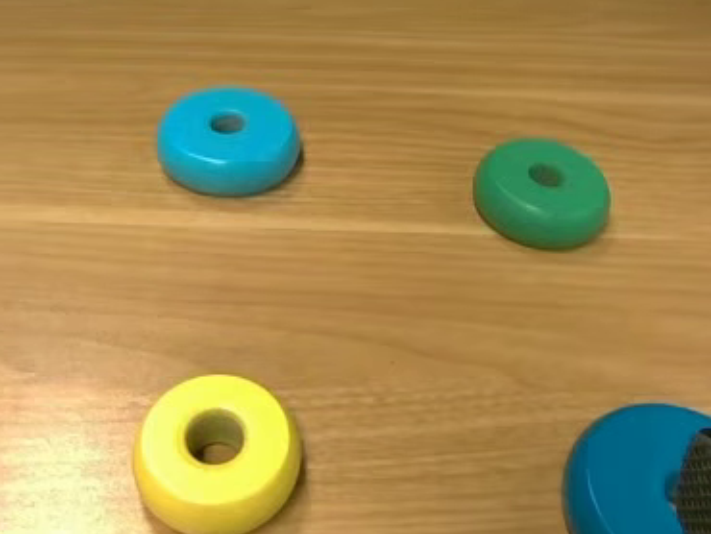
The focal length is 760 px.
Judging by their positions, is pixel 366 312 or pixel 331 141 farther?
pixel 331 141

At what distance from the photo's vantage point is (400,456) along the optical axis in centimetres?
24.3

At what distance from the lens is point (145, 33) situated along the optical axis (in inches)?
16.07

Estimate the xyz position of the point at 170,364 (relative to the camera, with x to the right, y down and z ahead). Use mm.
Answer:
(-63, 33, 256)

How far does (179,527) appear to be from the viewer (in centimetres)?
20.7

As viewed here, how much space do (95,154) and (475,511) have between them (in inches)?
8.62

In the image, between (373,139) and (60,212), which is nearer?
(60,212)

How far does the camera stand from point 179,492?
0.205 m

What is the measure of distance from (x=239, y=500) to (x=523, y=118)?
0.848 feet

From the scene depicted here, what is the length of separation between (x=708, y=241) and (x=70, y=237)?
0.887ft

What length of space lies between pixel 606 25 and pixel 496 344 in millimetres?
285

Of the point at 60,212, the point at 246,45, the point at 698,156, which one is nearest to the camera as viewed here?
the point at 60,212

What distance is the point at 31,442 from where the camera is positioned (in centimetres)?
23.0

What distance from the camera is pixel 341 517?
0.226m

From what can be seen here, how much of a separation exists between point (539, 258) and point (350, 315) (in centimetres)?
8.7

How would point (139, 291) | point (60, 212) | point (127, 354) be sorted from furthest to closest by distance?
point (60, 212), point (139, 291), point (127, 354)

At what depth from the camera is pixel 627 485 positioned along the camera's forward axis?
223 millimetres

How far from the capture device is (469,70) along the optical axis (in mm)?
416

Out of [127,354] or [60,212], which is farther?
[60,212]

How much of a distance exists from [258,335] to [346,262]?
0.167 ft

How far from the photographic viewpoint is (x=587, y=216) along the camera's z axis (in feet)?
1.020

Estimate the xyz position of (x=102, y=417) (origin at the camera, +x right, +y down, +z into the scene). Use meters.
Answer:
(-0.081, 0.048, 0.239)

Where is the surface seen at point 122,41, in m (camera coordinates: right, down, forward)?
(-0.128, -0.124, 0.399)
